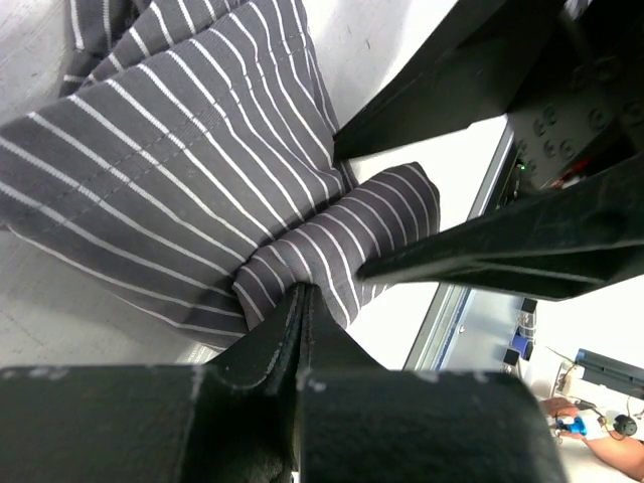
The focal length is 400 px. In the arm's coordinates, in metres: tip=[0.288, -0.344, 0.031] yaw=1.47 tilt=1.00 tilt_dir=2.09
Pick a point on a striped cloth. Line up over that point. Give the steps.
Striped cloth: pixel (184, 151)
Going straight down, the gripper lands at: (306, 291)
Offset right in the image ~ -0.035 m
Offset up in the image ~ 0.054 m
Image right, in the arm's axes = (cos(yaw), sin(yaw)) = (cos(1.47), sin(1.47)) = (0.101, 0.995)
Image up, in the arm's axes = (-sin(yaw), cos(yaw)) = (-0.995, 0.101)
Move = offset right * image right + offset up * image up = -0.035 * (0.101, 0.995) + 0.054 * (-0.995, 0.101) = (-0.057, -0.029) m
New position = tip + move = (0.288, -0.344) + (-0.057, -0.029) = (0.231, -0.373) m
Distance to move = sqrt((-0.057)**2 + (-0.029)**2) = 0.064 m
Lined up before moving (within 0.02 m)? 0.064 >= 0.02, so no
